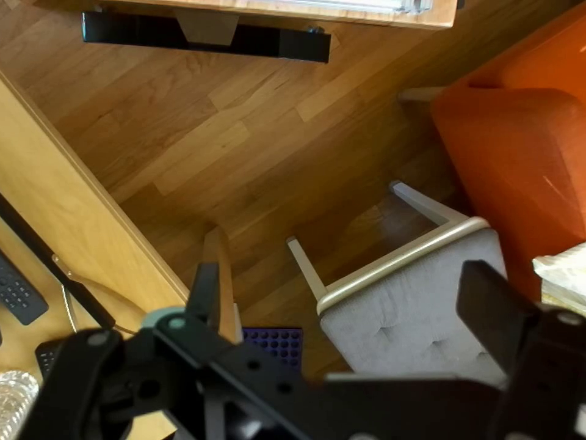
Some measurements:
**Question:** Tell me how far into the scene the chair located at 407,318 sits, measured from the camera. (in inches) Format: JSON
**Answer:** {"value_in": 40.0}

